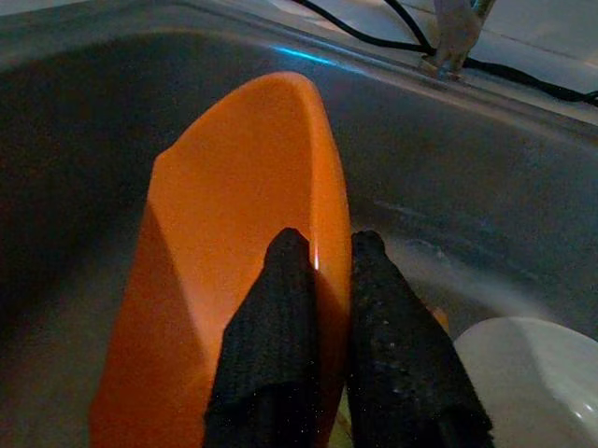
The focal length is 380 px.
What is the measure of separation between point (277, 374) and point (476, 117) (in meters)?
0.302

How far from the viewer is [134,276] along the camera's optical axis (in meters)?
0.224

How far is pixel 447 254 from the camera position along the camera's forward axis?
1.224 ft

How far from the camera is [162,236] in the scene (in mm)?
216

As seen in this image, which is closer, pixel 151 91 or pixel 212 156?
pixel 212 156

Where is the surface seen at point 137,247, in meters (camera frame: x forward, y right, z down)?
(0.226, -0.097, 0.017)

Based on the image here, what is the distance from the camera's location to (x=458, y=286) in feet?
1.193

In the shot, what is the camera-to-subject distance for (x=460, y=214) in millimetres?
346

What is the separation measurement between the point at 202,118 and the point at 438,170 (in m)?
0.228

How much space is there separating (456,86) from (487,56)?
0.251ft

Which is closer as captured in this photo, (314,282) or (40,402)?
(314,282)

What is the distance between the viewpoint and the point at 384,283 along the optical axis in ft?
0.232

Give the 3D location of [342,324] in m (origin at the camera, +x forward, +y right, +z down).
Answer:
(0.072, 0.009, 0.020)

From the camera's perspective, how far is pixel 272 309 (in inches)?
2.56

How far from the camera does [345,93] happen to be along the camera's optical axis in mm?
307

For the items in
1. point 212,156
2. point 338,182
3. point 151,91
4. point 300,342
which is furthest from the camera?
point 151,91

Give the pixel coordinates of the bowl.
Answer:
(234,261)
